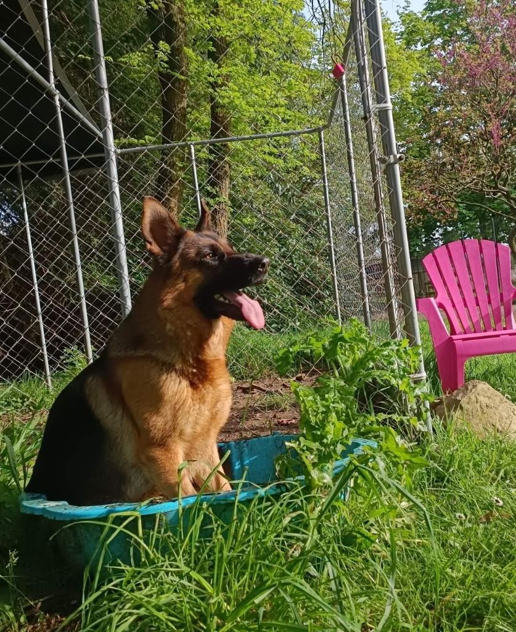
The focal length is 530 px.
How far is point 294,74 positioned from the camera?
9.40 meters

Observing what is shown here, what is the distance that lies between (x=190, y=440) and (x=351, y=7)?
9.21 ft

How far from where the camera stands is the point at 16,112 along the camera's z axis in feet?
16.7

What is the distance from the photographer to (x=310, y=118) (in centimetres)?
968

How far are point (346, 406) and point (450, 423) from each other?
36.6 inches

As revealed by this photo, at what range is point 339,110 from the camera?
5.17 metres

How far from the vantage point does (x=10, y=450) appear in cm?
239

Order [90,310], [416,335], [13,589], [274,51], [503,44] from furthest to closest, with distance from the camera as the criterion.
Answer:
[503,44], [274,51], [90,310], [416,335], [13,589]

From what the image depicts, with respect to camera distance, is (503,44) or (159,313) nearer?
(159,313)

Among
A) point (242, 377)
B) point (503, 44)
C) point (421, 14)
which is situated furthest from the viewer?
point (421, 14)

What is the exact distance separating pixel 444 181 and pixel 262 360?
31.4 ft

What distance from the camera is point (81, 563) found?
182 cm

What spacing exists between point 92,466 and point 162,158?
230 inches

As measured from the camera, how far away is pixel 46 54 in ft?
13.9

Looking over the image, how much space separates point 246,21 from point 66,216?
13.3ft

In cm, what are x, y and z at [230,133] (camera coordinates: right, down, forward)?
(-46, -311, 908)

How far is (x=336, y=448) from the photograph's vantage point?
1.89m

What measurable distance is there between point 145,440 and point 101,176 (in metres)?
6.07

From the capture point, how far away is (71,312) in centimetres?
687

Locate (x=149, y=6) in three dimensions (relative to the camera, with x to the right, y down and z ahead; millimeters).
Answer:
(-1515, -4318, 7453)

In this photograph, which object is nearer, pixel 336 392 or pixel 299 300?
pixel 336 392

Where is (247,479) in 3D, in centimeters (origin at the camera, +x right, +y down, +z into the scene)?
(-5, 83, 271)

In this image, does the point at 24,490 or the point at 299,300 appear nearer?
the point at 24,490
